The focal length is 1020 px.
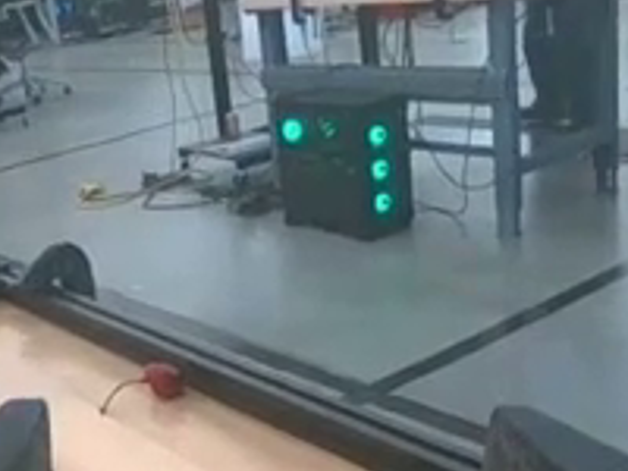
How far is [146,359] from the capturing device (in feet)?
2.083

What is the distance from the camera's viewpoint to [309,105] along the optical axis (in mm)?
3503

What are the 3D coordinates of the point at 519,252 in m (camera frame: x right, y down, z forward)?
(0.603, 0.057, 3.160)

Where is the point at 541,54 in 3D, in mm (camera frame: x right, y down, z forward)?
(788, -635, 3788)

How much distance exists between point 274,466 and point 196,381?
113mm

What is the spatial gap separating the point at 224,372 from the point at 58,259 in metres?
0.244

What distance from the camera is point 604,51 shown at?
366.6 cm

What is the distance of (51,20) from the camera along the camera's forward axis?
4.892m

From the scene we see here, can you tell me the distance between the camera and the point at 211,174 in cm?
407.2

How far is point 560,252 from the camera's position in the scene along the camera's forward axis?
123.23 inches

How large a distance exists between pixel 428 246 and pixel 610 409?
114.0 cm

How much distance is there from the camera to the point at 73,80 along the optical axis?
4925 mm

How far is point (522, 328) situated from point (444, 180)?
1255mm

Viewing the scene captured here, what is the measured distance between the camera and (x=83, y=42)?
496.8cm

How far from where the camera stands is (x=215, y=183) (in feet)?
13.163

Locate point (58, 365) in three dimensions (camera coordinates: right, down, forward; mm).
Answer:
(-169, 86, 648)
